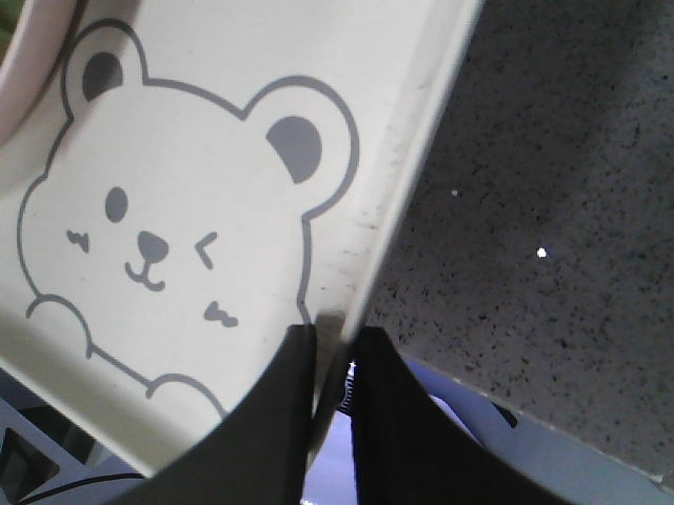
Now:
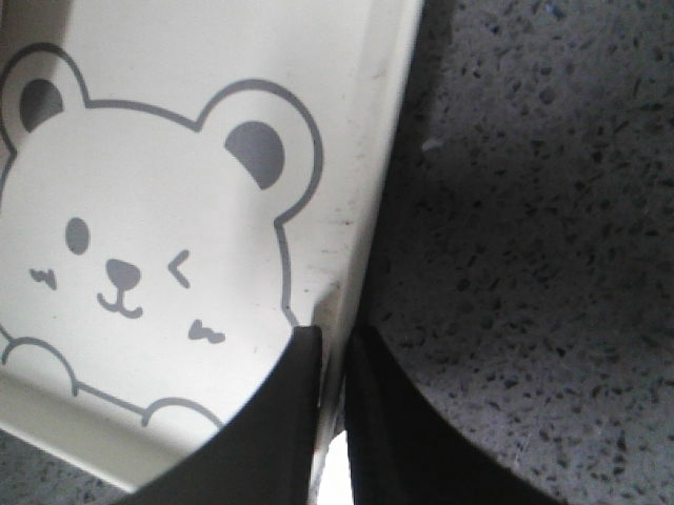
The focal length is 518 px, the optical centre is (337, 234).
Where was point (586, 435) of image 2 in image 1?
[622, 124]
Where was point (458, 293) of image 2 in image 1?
[567, 59]
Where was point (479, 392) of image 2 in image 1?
[570, 106]
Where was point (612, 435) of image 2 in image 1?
[635, 123]
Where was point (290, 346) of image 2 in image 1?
on the gripper
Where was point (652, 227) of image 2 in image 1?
[661, 32]
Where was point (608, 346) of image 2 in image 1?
[637, 82]
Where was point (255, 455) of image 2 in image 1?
on the gripper
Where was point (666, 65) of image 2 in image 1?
out of view
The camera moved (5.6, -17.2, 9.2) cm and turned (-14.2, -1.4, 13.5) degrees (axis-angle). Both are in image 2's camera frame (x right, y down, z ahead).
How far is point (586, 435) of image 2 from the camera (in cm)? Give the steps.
Match in image 1: (622, 124)
Lens distortion: small
Corrected for the turn = (622, 124) rotated by (14.2, 1.4, -13.5) degrees = (617, -99)
Parallax in y = -99 - 435 = -534 px
Pixels from centre = -99 - 234 = -333 px
Depth = (focal length * move down - pixels from centre * move ahead) / parallax = (518 * (-17.2) - (-333) * 9.2) / (-534) = (-8909.6 - (-3063.6)) / (-534) = -5846 / (-534) = 10.9 cm
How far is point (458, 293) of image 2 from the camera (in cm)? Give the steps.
Match in image 1: (567, 59)
Lens distortion: small
Corrected for the turn = (567, 59) rotated by (14.2, 1.4, -13.5) degrees = (545, -165)
Parallax in y = -165 - 293 = -458 px
Pixels from centre = -165 - 234 = -399 px
Depth = (focal length * move down - pixels from centre * move ahead) / parallax = (518 * (-17.2) - (-399) * 9.2) / (-458) = (-8909.6 - (-3670.8)) / (-458) = -5238.8 / (-458) = 11.4 cm
